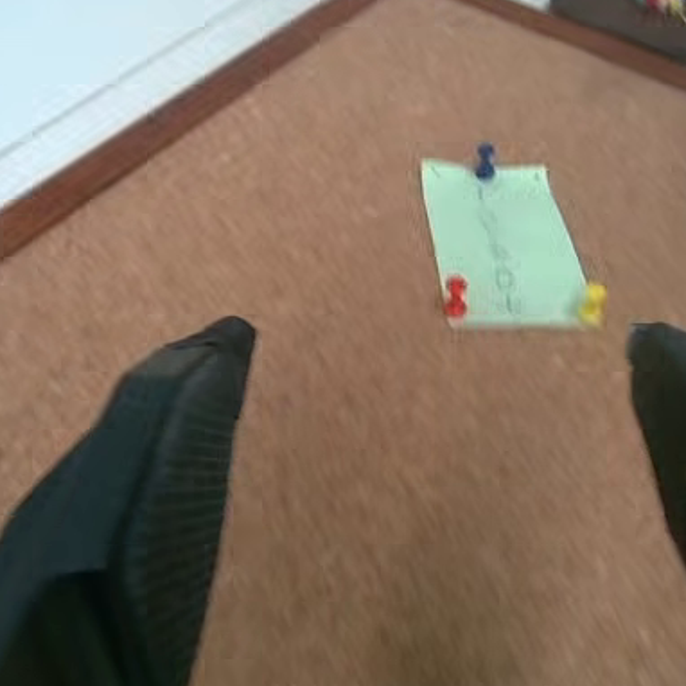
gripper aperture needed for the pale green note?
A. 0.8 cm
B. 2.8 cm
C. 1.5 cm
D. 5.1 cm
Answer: D.
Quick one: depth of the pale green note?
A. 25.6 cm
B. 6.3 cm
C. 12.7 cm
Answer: A.
